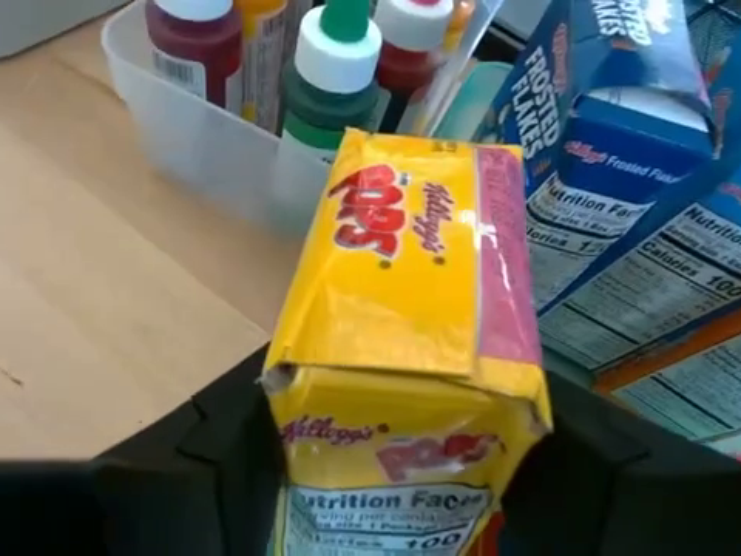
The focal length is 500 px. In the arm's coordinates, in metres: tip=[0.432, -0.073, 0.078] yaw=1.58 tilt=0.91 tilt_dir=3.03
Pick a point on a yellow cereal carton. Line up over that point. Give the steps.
Yellow cereal carton: pixel (411, 294)
Going straight down, the gripper lands at: (387, 360)
Gap right in the image: about -0.006 m (as if seen from straight overhead; perspective puts the point's pixel right of the landing spot)
Gap up in the image: about -0.004 m
Image right, in the arm's axes = (cos(yaw), sin(yaw)) = (cos(1.58), sin(1.58)) = (-0.009, 1.000)
Image up, in the arm's axes = (-sin(yaw), cos(yaw)) = (-1.000, -0.009)
Move = gap right * image right + gap up * image up = -0.006 * (-0.009, 1.000) + (-0.004) * (-1.000, -0.009) = (0.004, -0.006) m
Goal = tip + move = (0.432, -0.073) + (0.004, -0.006) = (0.436, -0.079) m
Distance to move = sqrt(0.004^2 + (-0.006)^2) = 0.007 m
Lined up before moving (within 0.02 m)? 0.007 < 0.02, so yes
